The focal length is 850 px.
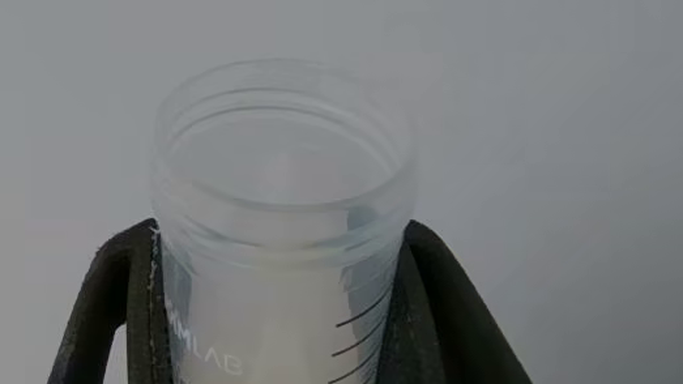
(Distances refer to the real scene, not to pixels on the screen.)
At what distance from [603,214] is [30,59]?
0.762 feet

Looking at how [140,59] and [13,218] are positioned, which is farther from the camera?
[13,218]

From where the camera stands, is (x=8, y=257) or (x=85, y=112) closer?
(x=85, y=112)

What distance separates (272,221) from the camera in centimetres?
10.1

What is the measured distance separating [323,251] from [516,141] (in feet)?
0.814

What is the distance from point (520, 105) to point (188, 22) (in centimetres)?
12.6

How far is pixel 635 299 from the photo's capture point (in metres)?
0.388

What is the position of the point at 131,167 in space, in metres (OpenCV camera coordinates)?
(-0.082, -0.009, 0.324)

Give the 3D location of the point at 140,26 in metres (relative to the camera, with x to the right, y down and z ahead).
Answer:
(-0.071, -0.058, 0.298)

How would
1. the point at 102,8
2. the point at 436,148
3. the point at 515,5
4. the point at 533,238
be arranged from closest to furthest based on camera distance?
the point at 102,8
the point at 515,5
the point at 436,148
the point at 533,238

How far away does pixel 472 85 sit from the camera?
0.328m

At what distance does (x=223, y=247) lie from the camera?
0.104 meters

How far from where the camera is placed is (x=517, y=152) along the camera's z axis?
1.129 ft

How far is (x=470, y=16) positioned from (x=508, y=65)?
0.025 meters

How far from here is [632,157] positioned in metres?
0.353

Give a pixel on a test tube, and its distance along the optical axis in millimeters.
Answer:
[276, 350], 110 millimeters

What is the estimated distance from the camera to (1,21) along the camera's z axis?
0.951ft

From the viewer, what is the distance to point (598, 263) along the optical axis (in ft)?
1.233
